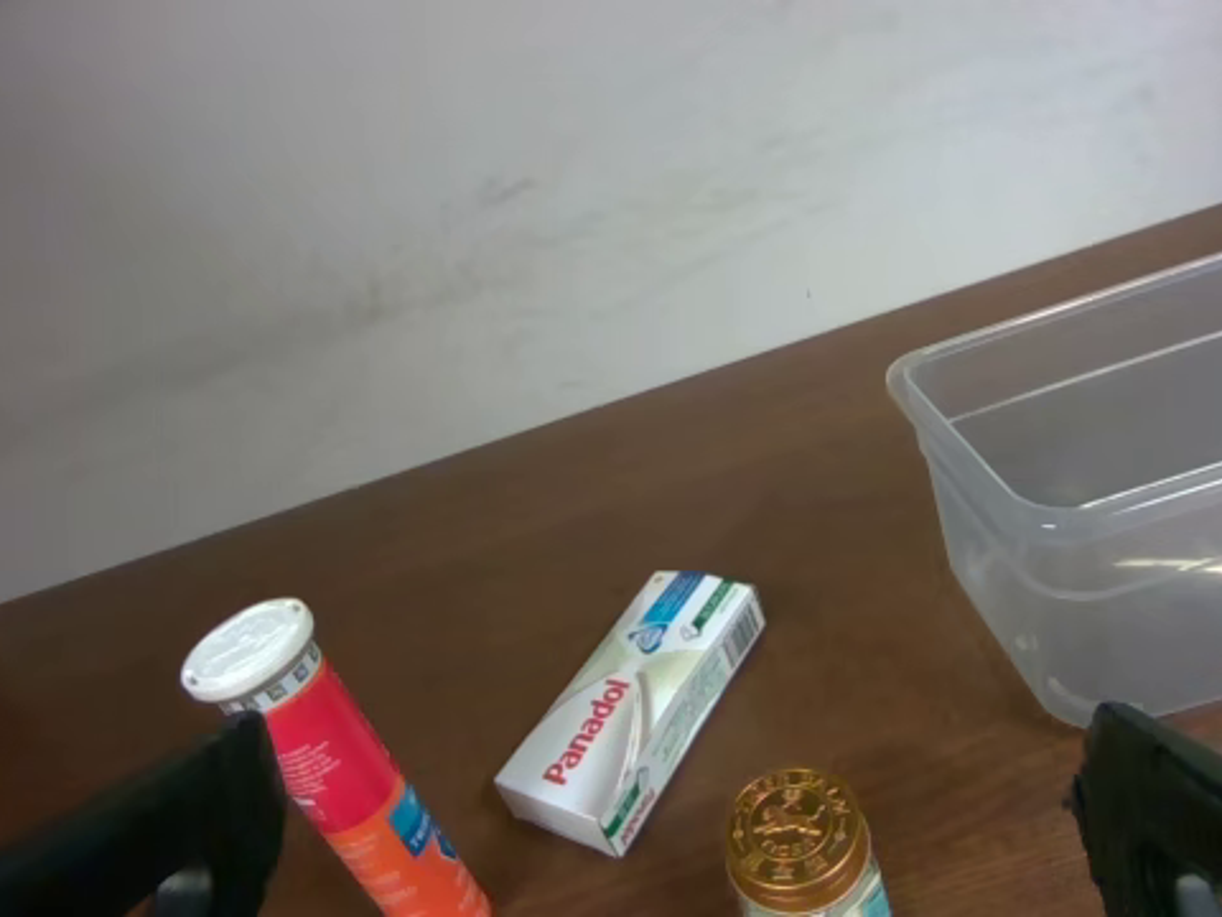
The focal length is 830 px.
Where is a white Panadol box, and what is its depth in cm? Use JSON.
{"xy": [630, 709], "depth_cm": 30.5}
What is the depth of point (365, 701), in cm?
40.2
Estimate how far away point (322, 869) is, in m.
0.32
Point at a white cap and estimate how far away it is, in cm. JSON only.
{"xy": [250, 648], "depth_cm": 20.2}
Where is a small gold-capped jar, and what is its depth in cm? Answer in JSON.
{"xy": [800, 844], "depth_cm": 21.0}
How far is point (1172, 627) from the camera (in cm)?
24.8
